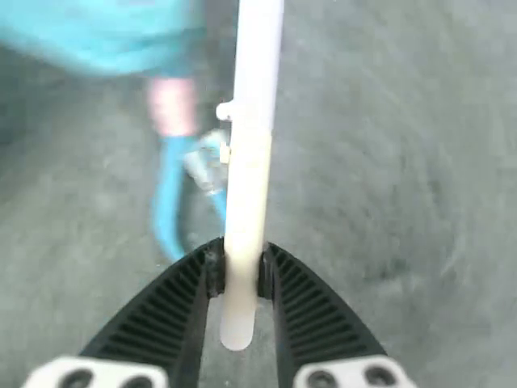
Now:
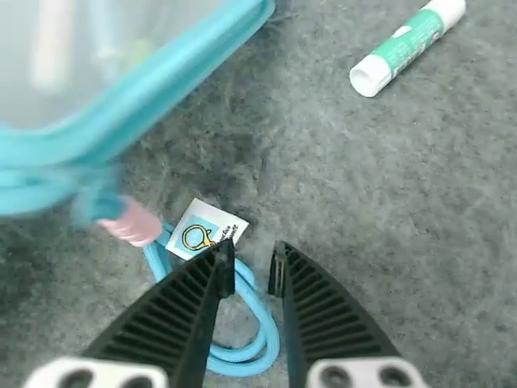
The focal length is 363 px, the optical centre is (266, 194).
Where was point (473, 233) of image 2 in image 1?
[392, 154]
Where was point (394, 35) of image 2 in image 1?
out of view
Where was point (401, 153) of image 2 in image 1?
[349, 74]
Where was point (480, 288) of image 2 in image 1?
[385, 198]
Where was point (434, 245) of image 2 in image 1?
[357, 160]
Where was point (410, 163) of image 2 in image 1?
[355, 86]
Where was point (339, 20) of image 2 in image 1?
out of view
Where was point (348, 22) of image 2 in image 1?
out of view
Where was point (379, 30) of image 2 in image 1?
out of view
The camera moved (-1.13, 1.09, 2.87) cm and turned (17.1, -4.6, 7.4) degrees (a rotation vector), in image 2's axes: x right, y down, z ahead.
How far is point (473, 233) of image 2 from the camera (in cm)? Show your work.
Same point in image 1: (392, 154)
Lens distortion: small
Corrected for the turn = (392, 154) rotated by (-17.1, 4.6, -7.4) degrees = (427, 245)
Shift in x = 427 - 473 = -46 px
Pixels from centre = 427 - 266 = 161 px
Depth = (focal length * move right - pixels from centre * move ahead) / shift = (363 * (-1.13) - 161 * 2.87) / (-46) = (-410.19 - 462.07) / (-46) = -872.26 / (-46) = 19.0 cm
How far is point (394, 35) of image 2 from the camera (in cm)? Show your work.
Same point in image 1: out of view, so can't triangulate
Estimated depth: about 21.0 cm
